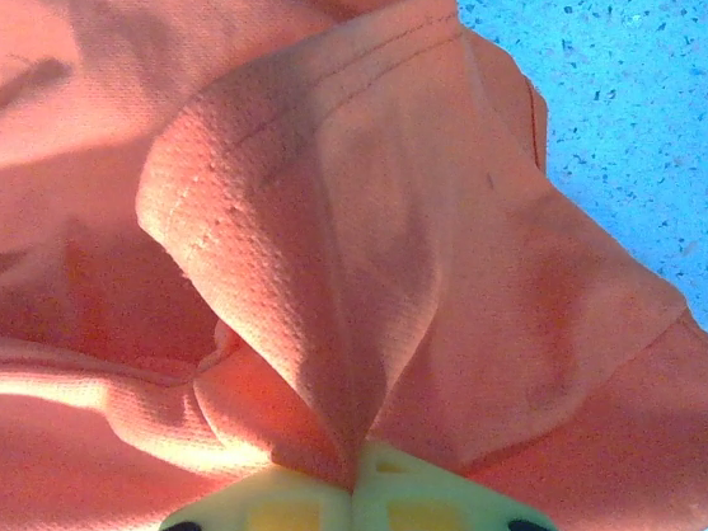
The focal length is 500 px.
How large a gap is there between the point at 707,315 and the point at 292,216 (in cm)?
20.1

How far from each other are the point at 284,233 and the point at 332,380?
0.03 meters

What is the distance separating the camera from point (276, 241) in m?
0.09

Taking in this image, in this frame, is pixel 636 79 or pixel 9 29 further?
pixel 636 79

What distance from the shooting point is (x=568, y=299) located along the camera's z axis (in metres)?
0.18

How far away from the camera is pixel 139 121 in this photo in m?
0.17

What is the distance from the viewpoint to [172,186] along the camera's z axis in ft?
0.28

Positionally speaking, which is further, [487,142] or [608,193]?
[608,193]

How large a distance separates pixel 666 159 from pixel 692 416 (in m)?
0.11

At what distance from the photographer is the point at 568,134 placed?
0.21 metres

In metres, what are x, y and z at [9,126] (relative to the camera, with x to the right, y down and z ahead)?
(-0.126, -0.051, 0.180)

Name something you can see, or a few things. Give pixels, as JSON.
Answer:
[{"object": "stitched hem", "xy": [305, 113]}]

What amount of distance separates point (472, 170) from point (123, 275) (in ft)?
0.43

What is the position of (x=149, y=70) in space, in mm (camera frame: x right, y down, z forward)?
(-69, -66, 168)

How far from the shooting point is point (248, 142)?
87 mm

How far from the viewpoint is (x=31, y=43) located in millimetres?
179

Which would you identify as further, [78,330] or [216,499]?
[78,330]

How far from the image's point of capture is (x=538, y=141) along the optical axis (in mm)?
204
